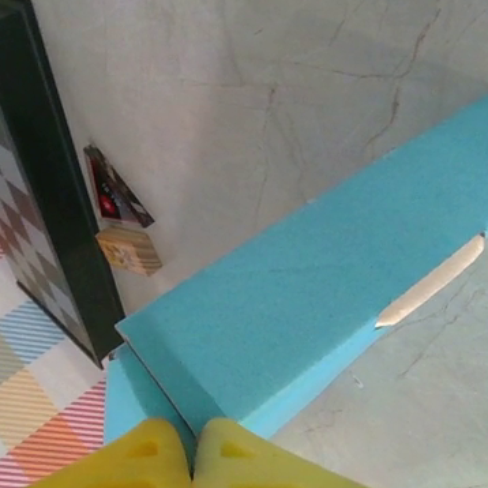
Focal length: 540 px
**Question:** how far till the fingertips are even with the box at (341, 261)
Roughly is fine.
**Answer:** 3 centimeters

**Question:** Find the gripper displacement, left-right and up-down in the camera view, that aligns it with the box at (341, 261). Roughly is fine.
**Answer:** right by 3 centimeters and up by 2 centimeters

